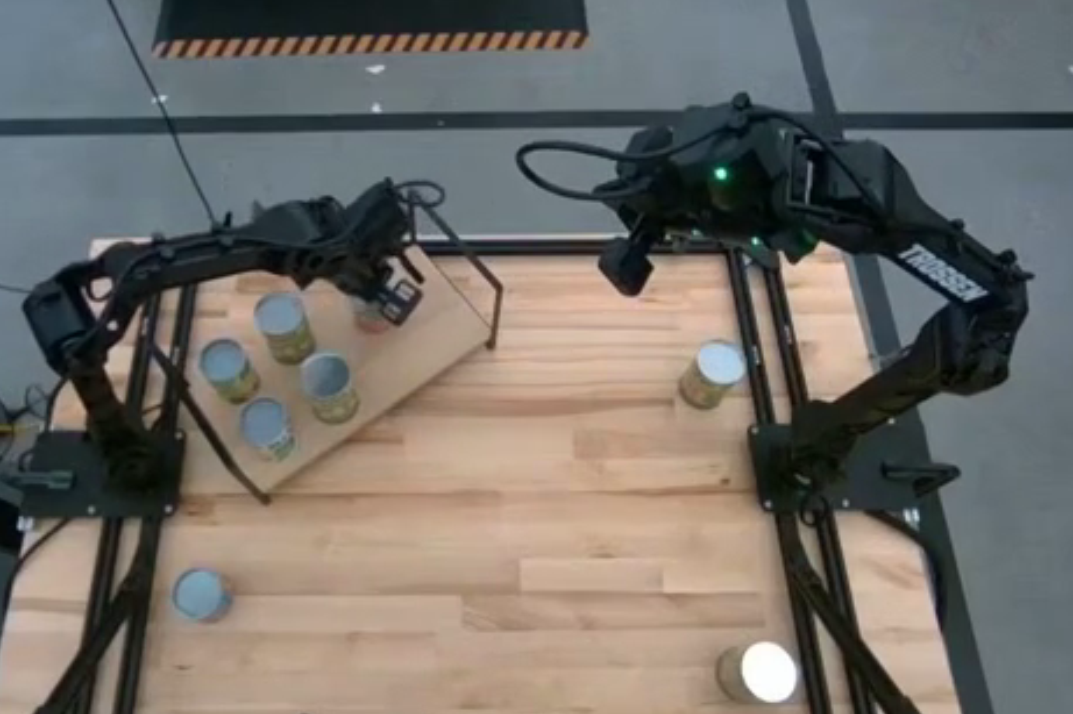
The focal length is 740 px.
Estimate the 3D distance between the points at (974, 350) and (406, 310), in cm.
60.3
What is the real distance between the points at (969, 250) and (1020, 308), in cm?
7.0
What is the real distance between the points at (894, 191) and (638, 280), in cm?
20.8
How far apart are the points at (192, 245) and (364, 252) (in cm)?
23.4
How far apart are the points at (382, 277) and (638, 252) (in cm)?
40.6
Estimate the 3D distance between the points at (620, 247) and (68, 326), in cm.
51.1
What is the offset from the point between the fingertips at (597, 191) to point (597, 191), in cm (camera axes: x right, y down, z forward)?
-0.2, 0.2, -1.0
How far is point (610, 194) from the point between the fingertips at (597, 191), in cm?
3.3
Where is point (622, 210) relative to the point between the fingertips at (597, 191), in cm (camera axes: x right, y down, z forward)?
1.0, 3.3, -7.0
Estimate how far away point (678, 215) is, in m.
0.643
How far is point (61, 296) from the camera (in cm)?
70.5
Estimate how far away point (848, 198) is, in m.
0.538
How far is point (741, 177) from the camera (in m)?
0.546
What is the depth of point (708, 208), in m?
0.617
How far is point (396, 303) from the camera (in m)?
0.951
